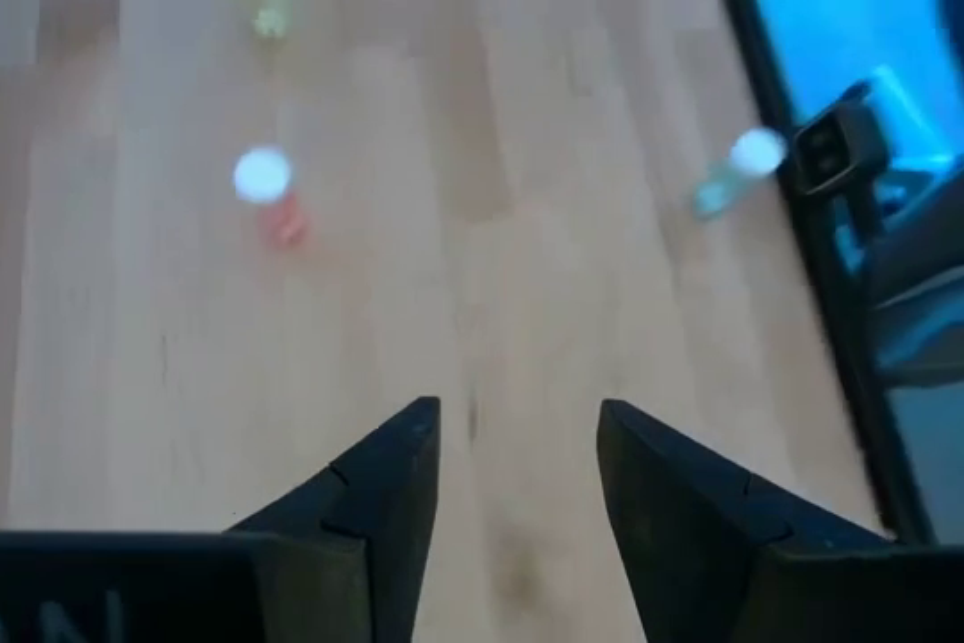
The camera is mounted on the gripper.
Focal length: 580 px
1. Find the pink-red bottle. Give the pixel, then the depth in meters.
<263, 179>, 0.290 metres
